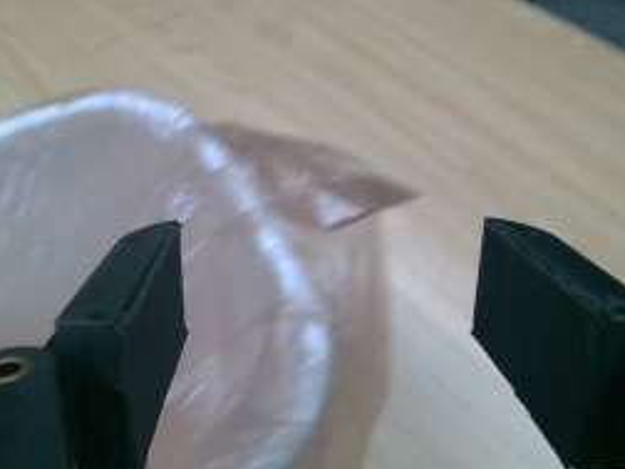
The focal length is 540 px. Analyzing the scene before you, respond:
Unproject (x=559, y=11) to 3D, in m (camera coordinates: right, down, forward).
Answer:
(0.689, -0.626, 1.521)

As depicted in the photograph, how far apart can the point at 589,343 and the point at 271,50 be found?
381 millimetres

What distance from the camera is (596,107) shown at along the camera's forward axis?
388 millimetres

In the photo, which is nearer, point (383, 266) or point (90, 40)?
point (383, 266)

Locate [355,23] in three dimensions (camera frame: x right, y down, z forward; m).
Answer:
(0.035, -0.171, 0.433)

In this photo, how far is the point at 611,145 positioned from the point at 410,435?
0.796 ft

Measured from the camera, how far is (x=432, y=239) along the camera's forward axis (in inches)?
12.74

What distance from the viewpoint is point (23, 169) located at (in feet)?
0.517

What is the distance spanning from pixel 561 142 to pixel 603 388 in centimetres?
33.4

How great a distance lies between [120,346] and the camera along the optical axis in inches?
2.59

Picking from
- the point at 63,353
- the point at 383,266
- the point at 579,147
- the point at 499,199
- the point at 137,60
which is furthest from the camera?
the point at 137,60

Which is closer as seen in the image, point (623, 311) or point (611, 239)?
point (623, 311)

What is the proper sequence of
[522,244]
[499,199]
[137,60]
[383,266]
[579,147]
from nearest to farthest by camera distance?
1. [522,244]
2. [383,266]
3. [499,199]
4. [579,147]
5. [137,60]

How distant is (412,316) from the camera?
0.297m

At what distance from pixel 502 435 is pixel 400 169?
0.545 feet

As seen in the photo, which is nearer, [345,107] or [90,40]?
[345,107]

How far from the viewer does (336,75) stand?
398mm

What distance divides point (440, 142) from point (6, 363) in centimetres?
33.5

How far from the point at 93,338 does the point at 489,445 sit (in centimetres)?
24.2

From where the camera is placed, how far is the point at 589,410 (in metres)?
0.073

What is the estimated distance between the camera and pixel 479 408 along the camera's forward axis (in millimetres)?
272

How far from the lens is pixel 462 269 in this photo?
0.313m

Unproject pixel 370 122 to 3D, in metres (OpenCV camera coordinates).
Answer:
(0.040, -0.077, 0.373)
